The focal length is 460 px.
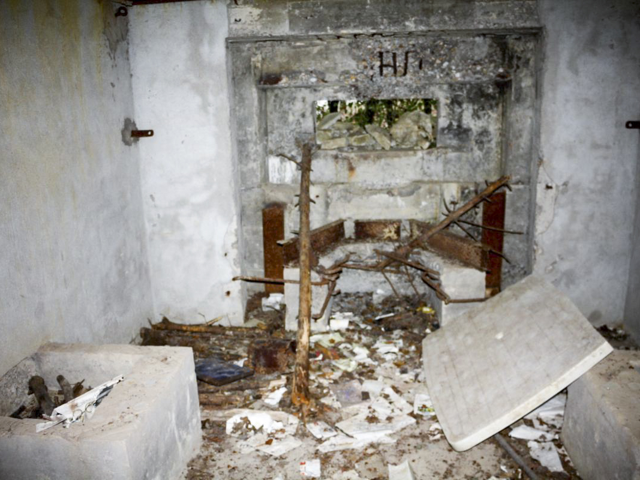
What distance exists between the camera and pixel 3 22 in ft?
10.1

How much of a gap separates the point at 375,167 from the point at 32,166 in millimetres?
3502

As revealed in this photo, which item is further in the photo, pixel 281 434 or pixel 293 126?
pixel 293 126

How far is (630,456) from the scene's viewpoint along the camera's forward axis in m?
2.47

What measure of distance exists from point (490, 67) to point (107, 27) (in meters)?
3.90

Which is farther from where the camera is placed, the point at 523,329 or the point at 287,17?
the point at 287,17

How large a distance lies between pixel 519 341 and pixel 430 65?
9.97 ft

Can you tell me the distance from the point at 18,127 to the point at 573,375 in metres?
4.10

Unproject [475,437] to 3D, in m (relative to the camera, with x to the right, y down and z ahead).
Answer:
(1.06, 1.35, 3.18)

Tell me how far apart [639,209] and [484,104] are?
194 cm

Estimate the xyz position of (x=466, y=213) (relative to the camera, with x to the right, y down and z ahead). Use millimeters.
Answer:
(1711, -313, 5433)

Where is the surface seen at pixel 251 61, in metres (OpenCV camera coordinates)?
(-0.75, -1.97, 5.12)

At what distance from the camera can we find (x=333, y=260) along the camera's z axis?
5.09 meters

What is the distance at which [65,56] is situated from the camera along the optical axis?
147 inches

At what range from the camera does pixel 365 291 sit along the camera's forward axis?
595 centimetres

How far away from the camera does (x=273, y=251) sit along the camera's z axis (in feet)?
18.0

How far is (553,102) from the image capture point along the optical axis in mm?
4715

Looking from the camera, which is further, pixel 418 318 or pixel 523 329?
pixel 418 318

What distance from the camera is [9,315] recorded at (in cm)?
304

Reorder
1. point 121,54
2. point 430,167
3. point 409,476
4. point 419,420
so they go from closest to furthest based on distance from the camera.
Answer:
1. point 409,476
2. point 419,420
3. point 121,54
4. point 430,167

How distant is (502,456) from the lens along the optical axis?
3.32 metres

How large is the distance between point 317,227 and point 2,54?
3.44 meters

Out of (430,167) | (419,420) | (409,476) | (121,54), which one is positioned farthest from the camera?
(430,167)
